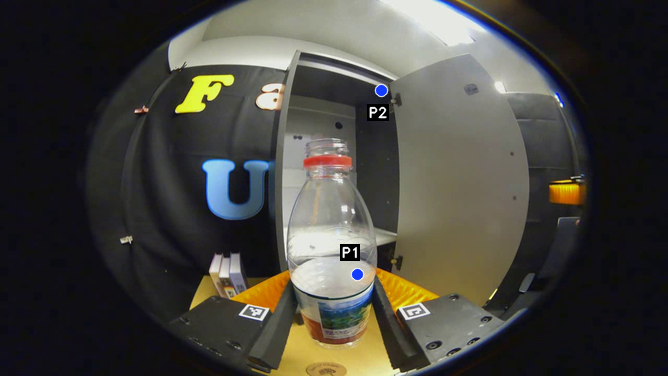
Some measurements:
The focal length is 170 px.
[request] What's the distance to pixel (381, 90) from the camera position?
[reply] 493 mm.
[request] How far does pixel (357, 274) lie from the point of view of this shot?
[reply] 91 mm.
